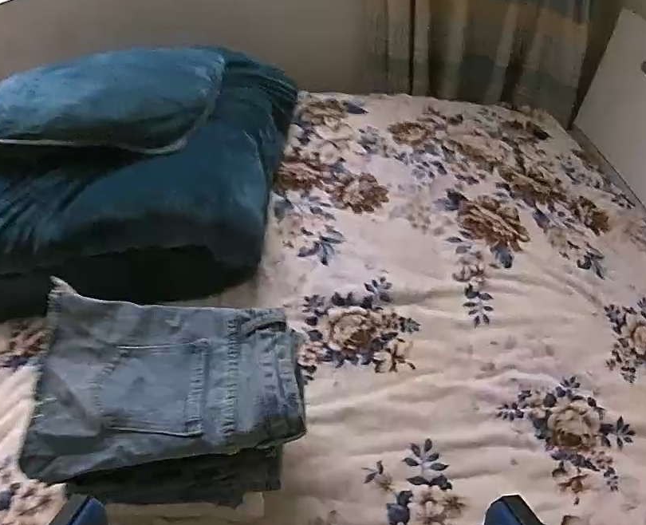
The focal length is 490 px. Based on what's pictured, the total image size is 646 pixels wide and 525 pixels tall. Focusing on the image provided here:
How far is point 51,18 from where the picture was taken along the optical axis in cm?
144.8

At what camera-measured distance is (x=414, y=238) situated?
102.0 centimetres

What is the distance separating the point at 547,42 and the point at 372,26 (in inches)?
24.40

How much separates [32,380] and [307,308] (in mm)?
514

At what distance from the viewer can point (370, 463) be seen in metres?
0.657

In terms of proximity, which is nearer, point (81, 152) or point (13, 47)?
point (81, 152)

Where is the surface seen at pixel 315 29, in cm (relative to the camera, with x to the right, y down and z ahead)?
(-1.6, -82.5, 159.9)

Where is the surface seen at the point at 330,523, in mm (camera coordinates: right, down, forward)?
(13, 342, 586)

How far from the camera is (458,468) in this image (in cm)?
65.1

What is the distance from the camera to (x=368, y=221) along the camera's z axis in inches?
41.63

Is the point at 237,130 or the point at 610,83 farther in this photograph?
the point at 610,83

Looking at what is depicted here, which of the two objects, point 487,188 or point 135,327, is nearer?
point 135,327

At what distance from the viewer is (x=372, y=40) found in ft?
5.223

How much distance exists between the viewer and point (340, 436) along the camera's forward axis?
0.691 meters

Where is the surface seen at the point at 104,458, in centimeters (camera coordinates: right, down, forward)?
(-24.0, 20.7, 47.1)

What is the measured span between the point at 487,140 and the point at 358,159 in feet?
1.337

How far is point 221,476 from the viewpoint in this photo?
539 millimetres

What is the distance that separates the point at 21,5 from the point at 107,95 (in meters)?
1.012

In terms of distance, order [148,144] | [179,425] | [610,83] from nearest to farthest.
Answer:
1. [179,425]
2. [148,144]
3. [610,83]

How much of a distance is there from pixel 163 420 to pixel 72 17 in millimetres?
1623

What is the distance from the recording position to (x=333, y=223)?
105.0cm

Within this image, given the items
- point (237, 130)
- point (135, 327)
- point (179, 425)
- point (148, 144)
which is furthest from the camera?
point (237, 130)

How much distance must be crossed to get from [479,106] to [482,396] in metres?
1.096
